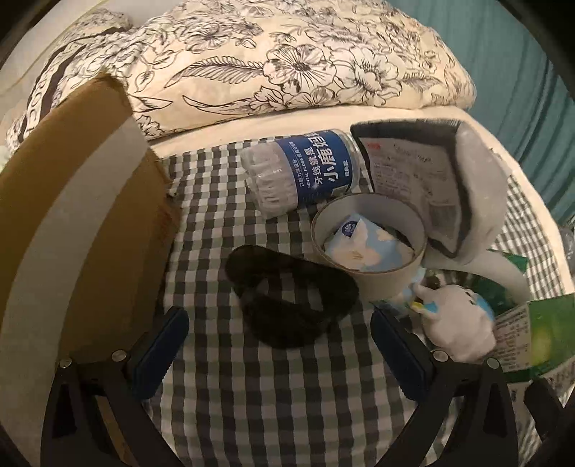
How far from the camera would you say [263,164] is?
0.156 m

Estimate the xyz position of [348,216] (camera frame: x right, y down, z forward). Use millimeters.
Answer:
(52, -23, 160)

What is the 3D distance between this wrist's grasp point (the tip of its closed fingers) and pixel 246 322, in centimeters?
3.3

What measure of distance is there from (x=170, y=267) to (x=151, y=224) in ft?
0.157

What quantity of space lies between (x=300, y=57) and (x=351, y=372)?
0.364 metres

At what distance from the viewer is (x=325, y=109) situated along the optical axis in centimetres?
29.1

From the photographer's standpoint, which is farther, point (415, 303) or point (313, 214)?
point (313, 214)

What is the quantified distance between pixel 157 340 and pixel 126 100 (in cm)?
14.4

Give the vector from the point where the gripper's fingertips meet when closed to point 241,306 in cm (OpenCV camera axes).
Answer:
(-2.6, 0.8, 2.2)

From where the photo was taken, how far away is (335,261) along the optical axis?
0.455 feet

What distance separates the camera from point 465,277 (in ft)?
0.485

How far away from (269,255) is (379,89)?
0.329m

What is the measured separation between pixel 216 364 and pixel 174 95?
31.6 centimetres

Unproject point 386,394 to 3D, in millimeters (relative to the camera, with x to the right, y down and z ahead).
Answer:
(72, 100, 112)

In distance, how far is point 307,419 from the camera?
0.359 ft

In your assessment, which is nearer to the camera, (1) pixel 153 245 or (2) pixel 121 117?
(2) pixel 121 117

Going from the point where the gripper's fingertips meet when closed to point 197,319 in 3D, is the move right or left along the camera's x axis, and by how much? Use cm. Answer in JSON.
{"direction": "left", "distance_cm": 6.0}

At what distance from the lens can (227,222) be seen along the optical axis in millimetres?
193

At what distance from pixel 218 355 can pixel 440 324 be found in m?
0.146

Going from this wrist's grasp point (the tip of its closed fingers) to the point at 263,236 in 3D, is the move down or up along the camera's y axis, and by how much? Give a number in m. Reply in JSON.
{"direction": "up", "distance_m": 0.043}

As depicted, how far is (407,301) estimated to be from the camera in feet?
0.409

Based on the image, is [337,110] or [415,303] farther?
[337,110]

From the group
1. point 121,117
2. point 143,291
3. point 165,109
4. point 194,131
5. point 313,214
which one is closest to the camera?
point 121,117

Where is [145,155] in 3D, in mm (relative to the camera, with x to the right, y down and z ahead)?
(-94, -65, 127)

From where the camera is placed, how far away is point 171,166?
0.237 meters

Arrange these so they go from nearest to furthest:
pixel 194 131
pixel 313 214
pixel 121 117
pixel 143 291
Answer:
pixel 121 117 < pixel 143 291 < pixel 313 214 < pixel 194 131

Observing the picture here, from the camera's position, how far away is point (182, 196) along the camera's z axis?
0.216 m
